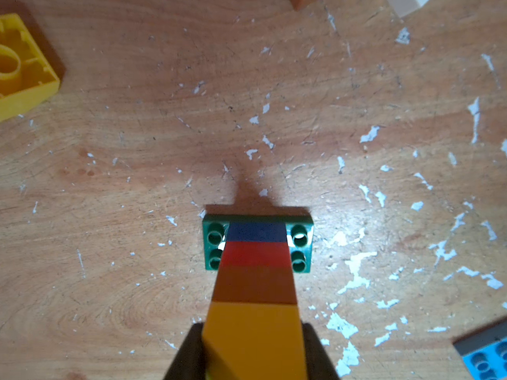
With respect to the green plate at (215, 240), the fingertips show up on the right side of the frame.
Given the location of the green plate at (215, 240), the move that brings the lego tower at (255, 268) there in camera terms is 2.2 centimetres left, 0.3 centimetres up and 4.2 centimetres forward.
